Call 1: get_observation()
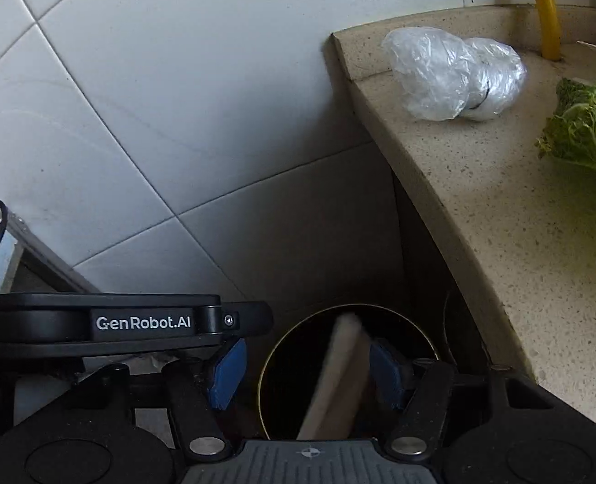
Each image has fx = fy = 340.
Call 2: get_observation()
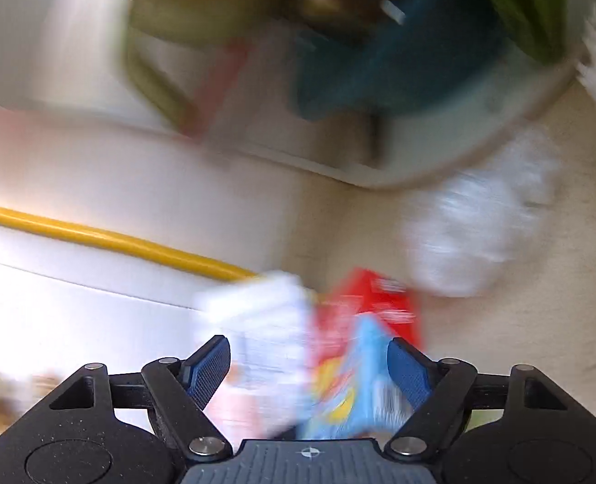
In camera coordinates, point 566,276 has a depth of 0.104m.
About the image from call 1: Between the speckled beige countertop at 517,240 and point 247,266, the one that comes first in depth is the speckled beige countertop at 517,240.
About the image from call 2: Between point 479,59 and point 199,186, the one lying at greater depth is point 199,186.
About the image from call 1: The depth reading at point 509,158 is 0.147m.
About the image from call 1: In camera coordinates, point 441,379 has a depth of 0.076m.
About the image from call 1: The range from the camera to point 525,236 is 0.120m.
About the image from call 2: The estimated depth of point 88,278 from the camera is 0.306m.
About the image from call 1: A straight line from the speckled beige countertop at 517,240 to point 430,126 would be 0.089m long.
